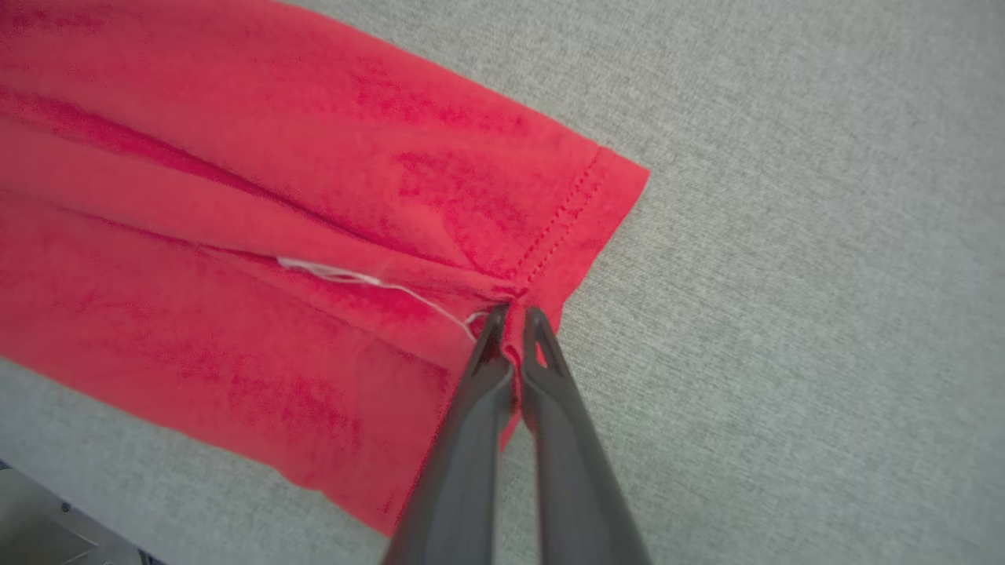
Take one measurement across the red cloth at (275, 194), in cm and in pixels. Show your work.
Actual span ≈ 13.3 cm
Opposite edges: (169, 426), (352, 29)
Apparent span = sqrt((352 - 169)^2 + (426 - 29)^2) = 437 px
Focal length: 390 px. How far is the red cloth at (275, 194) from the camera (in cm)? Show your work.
Distance from the camera = focal length * actual span / apparent span = 390 * 13.3 / 437 = 11.9 cm
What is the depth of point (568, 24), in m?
0.13
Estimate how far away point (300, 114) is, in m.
0.12
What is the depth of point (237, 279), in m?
0.12
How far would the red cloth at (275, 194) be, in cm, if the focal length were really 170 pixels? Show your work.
Distance from the camera = focal length * actual span / apparent span = 170 * 13.3 / 437 = 5.2 cm
